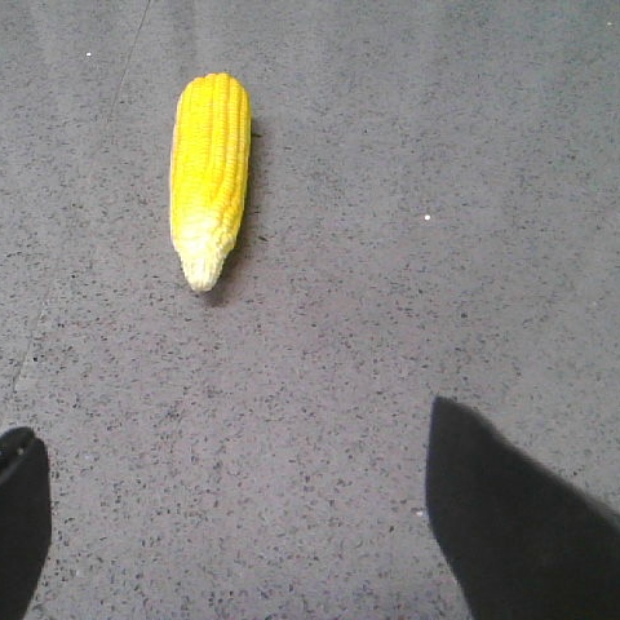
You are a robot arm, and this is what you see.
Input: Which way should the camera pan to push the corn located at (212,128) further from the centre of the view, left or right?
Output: right
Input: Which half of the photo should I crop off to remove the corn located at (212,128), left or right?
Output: left
